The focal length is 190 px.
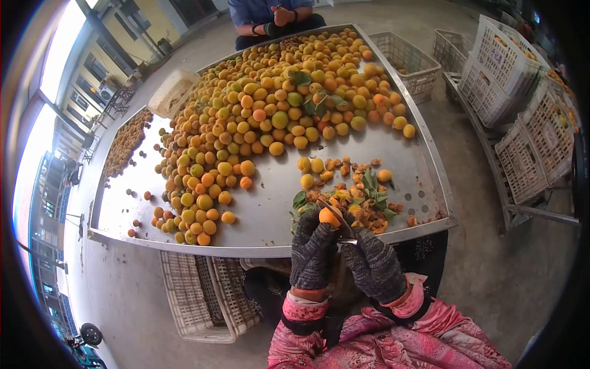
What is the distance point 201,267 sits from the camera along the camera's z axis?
0.858 meters

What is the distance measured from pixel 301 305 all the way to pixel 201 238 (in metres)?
0.365

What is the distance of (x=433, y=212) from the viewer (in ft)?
1.261

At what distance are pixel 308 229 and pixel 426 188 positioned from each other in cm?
34.8

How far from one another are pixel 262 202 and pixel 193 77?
0.894 meters

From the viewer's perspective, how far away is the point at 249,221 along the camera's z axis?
0.507 metres

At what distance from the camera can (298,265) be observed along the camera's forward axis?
10.14 inches

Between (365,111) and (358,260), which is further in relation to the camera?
(365,111)

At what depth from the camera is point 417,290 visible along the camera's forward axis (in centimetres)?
21.4

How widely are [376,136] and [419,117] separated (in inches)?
5.75

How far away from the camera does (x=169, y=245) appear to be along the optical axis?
1.523 ft

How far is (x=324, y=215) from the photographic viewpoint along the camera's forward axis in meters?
0.254

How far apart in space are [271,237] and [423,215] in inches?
15.48

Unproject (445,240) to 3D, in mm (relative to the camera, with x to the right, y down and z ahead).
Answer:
(384, 171, 363)

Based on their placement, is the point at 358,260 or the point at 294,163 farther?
the point at 294,163

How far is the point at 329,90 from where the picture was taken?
512 millimetres

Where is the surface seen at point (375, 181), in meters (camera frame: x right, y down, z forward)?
(0.187, 0.014, 0.438)

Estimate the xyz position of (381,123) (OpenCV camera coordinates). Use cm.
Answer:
(25.9, -16.3, 53.6)

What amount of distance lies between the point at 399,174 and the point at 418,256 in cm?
22.2

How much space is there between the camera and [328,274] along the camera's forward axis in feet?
0.905
